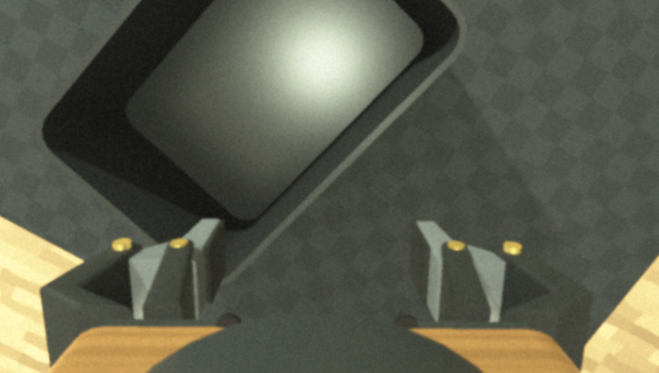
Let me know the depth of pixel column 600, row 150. 0.271m
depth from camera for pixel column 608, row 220 0.283m
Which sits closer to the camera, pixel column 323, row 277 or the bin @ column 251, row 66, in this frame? the bin @ column 251, row 66
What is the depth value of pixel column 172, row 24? 0.225m
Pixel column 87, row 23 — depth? 0.256m
